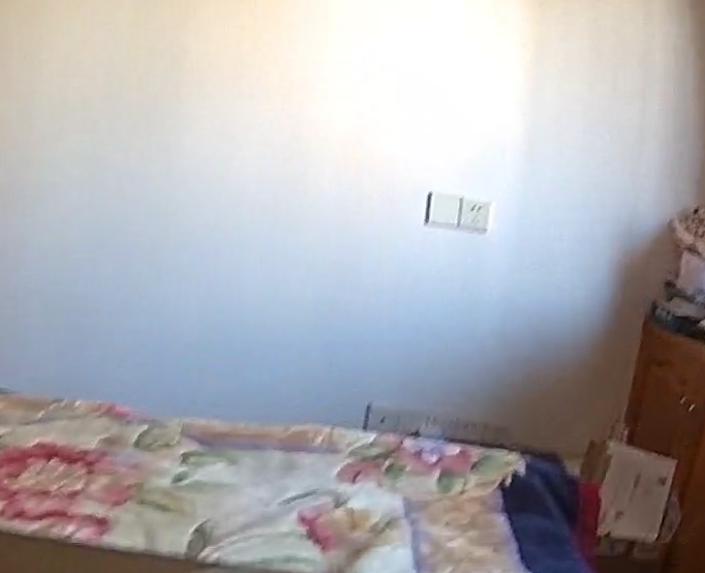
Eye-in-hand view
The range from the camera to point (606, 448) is 6.1 feet.
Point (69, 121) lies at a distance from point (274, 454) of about 3.9 feet.
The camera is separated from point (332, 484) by 3.8 feet.
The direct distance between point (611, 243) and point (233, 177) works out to 3.3 feet.
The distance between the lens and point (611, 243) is 6.6 feet.
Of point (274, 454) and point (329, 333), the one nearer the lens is point (274, 454).
